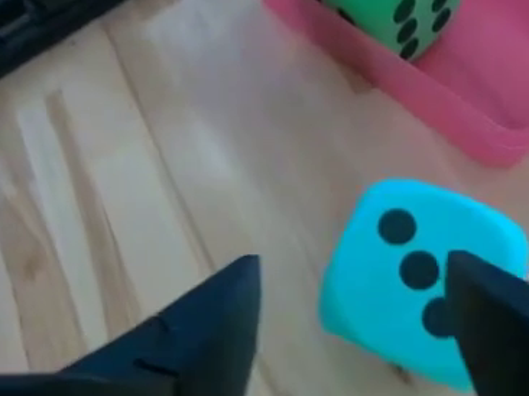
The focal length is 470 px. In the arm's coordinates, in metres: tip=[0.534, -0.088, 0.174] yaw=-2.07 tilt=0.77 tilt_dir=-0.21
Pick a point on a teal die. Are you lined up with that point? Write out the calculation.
Teal die: at (427, 281)
Where the gripper would land if it went straight down: (404, 325)
Gap right in the picture ≈ 0.011 m
Gap up in the picture ≈ 0.019 m
Picture right, in the arm's axes = (cos(yaw), sin(yaw)) = (cos(-2.07), sin(-2.07)) = (-0.479, -0.878)
Picture up, in the arm's axes = (-sin(yaw), cos(yaw)) = (0.878, -0.479)
Move = gap right * picture right + gap up * picture up = 0.011 * (-0.479, -0.878) + 0.019 * (0.878, -0.479) = (0.011, -0.019) m
Goal = tip + move = (0.534, -0.088) + (0.011, -0.019) = (0.545, -0.107) m
Distance to move = sqrt(0.011^2 + (-0.019)^2) = 0.022 m
Lined up (within 0.02 m)? 0.022 >= 0.02, so no
